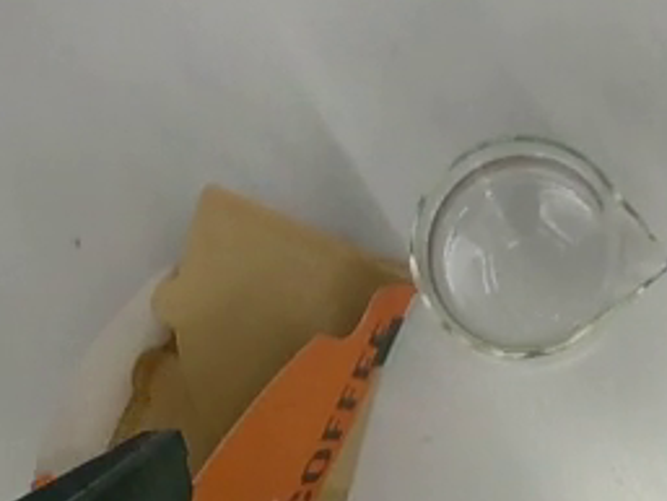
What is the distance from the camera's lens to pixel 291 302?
42.4 cm

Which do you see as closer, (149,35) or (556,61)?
(556,61)

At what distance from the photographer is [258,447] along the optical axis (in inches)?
14.90

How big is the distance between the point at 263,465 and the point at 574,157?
0.544 ft

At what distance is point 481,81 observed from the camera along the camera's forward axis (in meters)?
0.468

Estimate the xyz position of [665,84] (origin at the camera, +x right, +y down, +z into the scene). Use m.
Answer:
(0.149, -0.075, 0.449)

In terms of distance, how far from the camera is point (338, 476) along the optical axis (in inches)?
18.22

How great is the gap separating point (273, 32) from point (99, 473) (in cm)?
38.6

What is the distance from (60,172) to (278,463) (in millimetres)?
195

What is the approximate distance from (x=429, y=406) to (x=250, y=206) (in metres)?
0.128

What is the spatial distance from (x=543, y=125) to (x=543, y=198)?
4.46 inches

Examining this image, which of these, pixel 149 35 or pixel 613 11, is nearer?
pixel 613 11

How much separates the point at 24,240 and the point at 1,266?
0.68 inches

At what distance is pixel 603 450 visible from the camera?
17.39 inches

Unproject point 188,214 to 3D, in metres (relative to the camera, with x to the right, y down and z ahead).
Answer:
(-0.067, -0.016, 0.494)

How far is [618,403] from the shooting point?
0.442 m

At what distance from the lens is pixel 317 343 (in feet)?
1.258

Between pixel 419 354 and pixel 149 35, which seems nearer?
pixel 419 354

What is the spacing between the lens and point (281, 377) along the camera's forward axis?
367 mm

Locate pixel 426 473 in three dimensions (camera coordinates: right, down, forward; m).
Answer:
(0.043, 0.103, 0.459)

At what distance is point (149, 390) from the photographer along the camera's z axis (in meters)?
0.402
